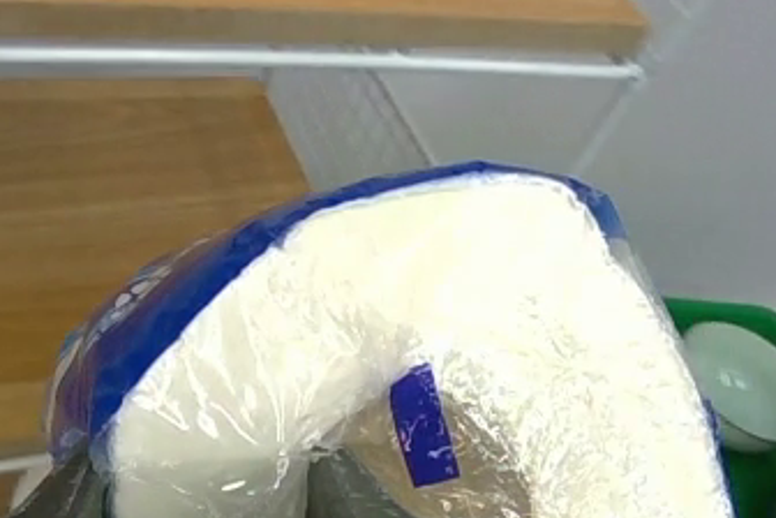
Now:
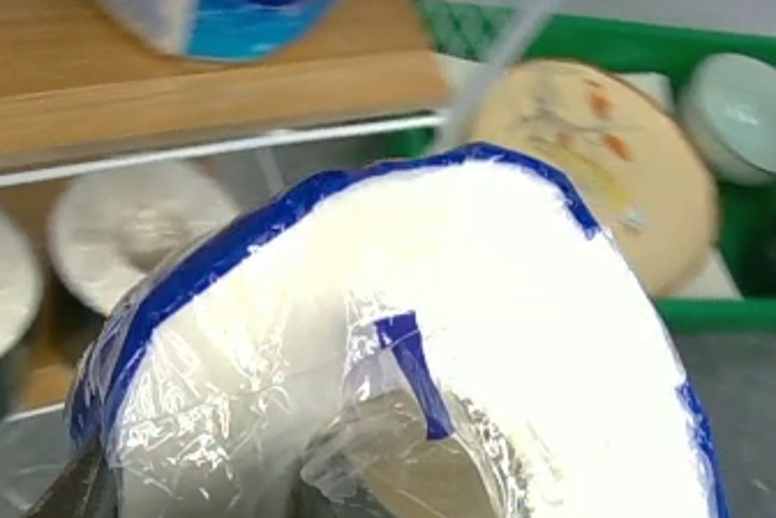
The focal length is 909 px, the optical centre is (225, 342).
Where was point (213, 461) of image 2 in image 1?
moved
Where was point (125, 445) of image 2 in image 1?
moved
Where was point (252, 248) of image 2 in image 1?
moved
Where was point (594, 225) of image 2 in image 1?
moved
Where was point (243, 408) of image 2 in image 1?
moved
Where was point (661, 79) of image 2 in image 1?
hidden
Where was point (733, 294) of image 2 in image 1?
out of view
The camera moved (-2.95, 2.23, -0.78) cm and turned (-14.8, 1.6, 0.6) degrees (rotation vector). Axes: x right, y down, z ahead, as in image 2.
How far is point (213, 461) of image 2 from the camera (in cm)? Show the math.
Same point in image 1: it moved, so can't triangulate
Estimated depth ~ 13.0 cm
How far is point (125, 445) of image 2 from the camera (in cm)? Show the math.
Same point in image 1: it moved, so can't triangulate
Estimated depth ~ 12.8 cm
